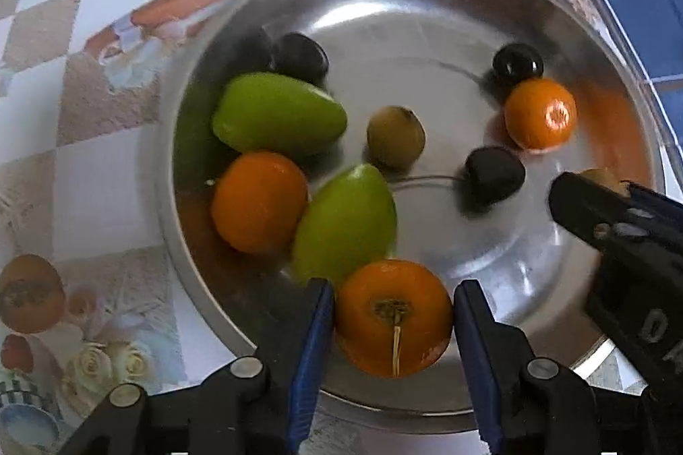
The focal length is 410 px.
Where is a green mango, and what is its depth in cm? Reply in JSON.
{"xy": [346, 230], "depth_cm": 14.6}
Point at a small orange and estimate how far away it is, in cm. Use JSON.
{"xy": [541, 109], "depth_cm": 18.3}
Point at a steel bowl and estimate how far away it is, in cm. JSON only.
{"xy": [409, 23], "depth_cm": 22.0}
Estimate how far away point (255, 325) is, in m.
0.139
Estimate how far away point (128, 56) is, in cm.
19.1
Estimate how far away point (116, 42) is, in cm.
19.3
